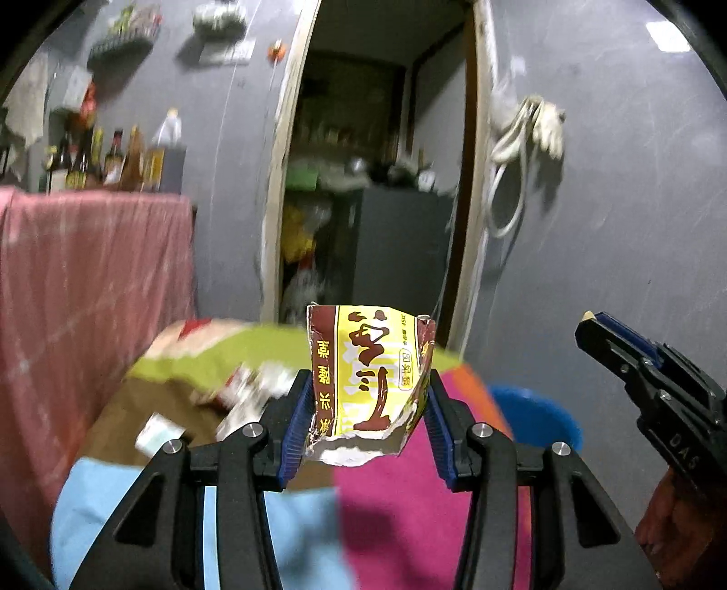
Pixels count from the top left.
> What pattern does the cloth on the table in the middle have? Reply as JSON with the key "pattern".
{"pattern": "colour blocks"}
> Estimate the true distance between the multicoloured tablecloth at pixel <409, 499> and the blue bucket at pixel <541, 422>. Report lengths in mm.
436 millimeters
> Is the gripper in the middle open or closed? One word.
Open
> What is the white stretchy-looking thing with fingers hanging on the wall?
A glove
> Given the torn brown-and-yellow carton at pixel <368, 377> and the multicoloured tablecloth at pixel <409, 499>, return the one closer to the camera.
the torn brown-and-yellow carton
